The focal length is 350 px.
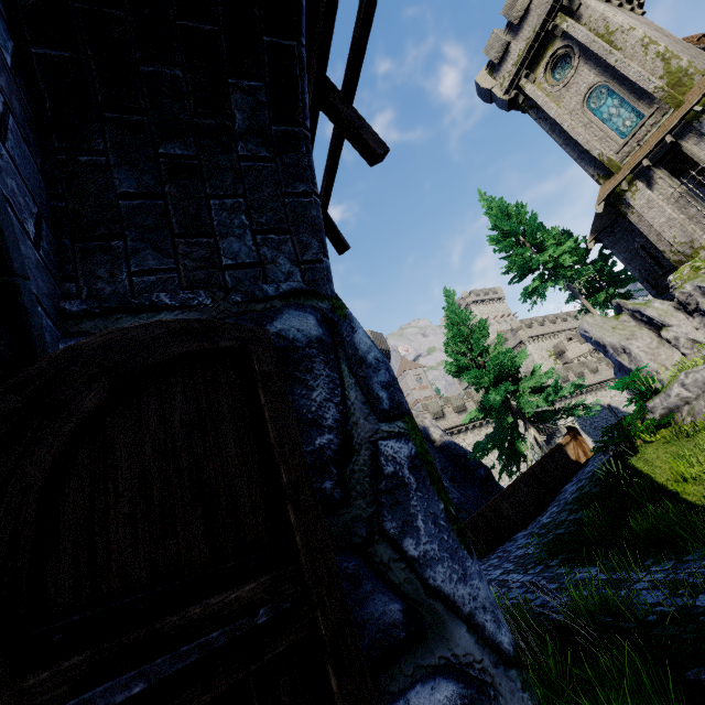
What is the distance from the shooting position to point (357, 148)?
3.18m

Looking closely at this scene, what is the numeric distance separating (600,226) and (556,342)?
4230 centimetres

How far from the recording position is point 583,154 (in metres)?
21.7

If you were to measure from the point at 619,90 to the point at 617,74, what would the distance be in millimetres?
935

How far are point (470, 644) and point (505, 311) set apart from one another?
8525cm

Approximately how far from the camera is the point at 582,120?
2131 centimetres

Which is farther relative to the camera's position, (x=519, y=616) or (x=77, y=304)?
(x=519, y=616)

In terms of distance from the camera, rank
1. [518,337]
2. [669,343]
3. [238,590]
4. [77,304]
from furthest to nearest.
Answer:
1. [518,337]
2. [669,343]
3. [77,304]
4. [238,590]

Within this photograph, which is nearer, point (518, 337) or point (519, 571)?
point (519, 571)

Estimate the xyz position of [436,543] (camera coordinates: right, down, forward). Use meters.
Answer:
(0.28, 0.63, 1.17)

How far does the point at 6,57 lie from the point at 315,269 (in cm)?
123

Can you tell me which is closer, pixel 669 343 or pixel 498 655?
pixel 498 655

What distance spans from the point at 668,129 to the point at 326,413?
2520 cm

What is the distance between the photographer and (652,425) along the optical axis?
31.9ft

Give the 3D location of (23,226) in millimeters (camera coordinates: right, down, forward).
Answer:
(-991, -380, 1062)

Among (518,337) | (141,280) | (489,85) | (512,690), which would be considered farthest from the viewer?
(518,337)

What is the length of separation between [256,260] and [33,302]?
0.94m

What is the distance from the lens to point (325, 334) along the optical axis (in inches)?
58.8

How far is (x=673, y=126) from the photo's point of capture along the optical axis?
1717cm

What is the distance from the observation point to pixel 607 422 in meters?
44.0

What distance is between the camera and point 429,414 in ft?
122

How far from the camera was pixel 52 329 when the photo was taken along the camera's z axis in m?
1.14

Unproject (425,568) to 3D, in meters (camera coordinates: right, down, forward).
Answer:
(0.23, 0.68, 1.12)
